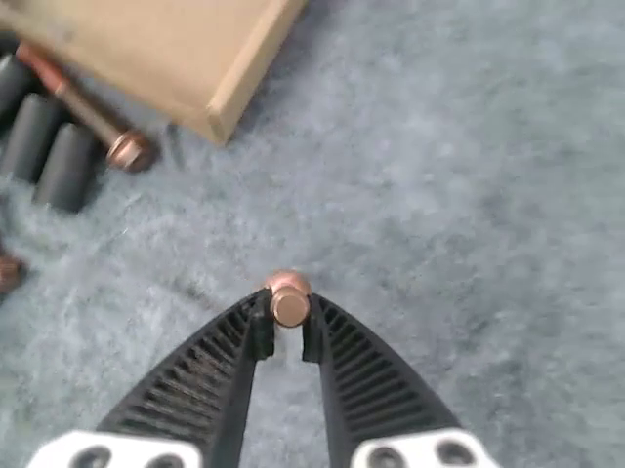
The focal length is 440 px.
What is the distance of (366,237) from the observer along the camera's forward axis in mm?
215

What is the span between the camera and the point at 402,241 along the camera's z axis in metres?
0.21

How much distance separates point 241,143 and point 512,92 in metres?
0.14

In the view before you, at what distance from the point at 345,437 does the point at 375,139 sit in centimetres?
16.6

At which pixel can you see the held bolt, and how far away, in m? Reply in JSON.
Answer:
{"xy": [290, 304], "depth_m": 0.125}

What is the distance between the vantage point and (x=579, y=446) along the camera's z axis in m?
0.21

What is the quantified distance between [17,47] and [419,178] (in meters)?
0.21

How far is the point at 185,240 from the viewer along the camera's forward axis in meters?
0.21

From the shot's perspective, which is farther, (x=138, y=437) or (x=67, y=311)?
(x=67, y=311)

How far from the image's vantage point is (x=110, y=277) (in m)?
0.20

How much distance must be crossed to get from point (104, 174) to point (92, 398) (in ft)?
0.33

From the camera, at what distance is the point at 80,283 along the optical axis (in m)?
0.20

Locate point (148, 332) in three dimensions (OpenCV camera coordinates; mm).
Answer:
(-72, 46, 200)

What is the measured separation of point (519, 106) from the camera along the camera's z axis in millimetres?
230

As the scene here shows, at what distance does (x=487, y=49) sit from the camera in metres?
0.23

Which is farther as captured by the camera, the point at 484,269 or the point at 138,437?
the point at 484,269

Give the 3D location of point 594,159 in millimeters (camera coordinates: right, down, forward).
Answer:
(146, -36, 227)

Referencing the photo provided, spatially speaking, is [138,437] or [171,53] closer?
[138,437]
